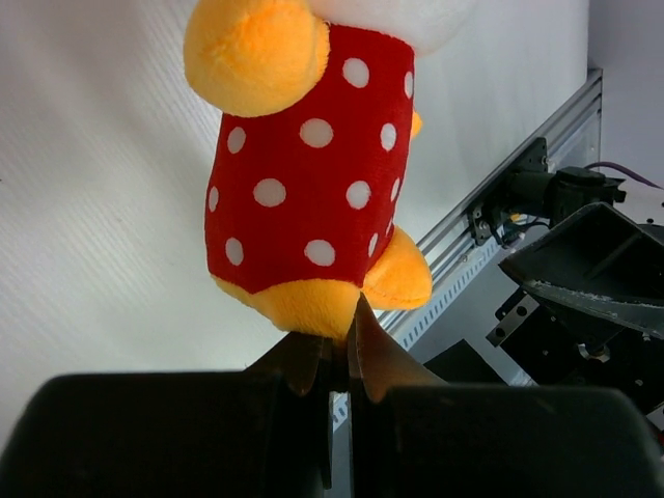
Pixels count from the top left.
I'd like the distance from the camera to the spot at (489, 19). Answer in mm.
465 mm

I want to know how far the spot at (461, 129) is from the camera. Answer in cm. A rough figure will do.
49 cm

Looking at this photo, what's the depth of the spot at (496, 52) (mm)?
492 mm

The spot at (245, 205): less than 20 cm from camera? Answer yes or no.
yes

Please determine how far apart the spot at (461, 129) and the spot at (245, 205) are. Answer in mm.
440 mm

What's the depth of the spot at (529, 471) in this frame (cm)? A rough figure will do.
3 cm

